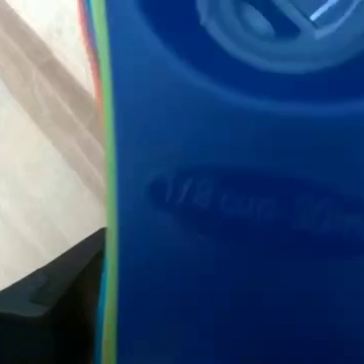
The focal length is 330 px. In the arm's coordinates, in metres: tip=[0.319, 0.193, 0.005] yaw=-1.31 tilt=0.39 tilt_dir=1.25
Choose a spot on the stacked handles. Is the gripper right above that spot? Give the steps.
Stacked handles: pixel (129, 252)
Going straight down, the gripper lands at: (182, 239)
Offset right in the picture ~ 0.003 m
Offset up in the picture ~ 0.015 m (measured parallel to the ground, though from here the point appears below the landing spot)
Picture right, in the arm's axes = (cos(yaw), sin(yaw)) = (cos(-1.31), sin(-1.31)) = (0.258, -0.966)
Picture up, in the arm's axes = (-sin(yaw), cos(yaw)) = (0.966, 0.258)
Move = offset right * picture right + offset up * picture up = 0.003 * (0.258, -0.966) + 0.015 * (0.966, 0.258) = (0.015, 0.001) m
New position = tip + move = (0.319, 0.193) + (0.015, 0.001) = (0.334, 0.194) m
Distance to move = sqrt(0.015**2 + 0.001**2) = 0.015 m
Lined up (within 0.02 m)? 0.015 < 0.02, so yes
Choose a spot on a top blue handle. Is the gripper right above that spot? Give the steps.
Top blue handle: pixel (251, 211)
Going straight down, the gripper lands at: (182, 239)
Offset right in the picture ~ 0.023 m
Offset up in the picture ~ 0.023 m
Picture right, in the arm's axes = (cos(yaw), sin(yaw)) = (cos(-1.31), sin(-1.31)) = (0.258, -0.966)
Picture up, in the arm's axes = (-sin(yaw), cos(yaw)) = (0.966, 0.258)
Move = offset right * picture right + offset up * picture up = 0.023 * (0.258, -0.966) + 0.023 * (0.966, 0.258) = (0.028, -0.016) m
New position = tip + move = (0.319, 0.193) + (0.028, -0.016) = (0.347, 0.177) m
Distance to move = sqrt(0.028**2 + (-0.016)**2) = 0.032 m
Lined up (within 0.02 m)? 0.032 >= 0.02, so no
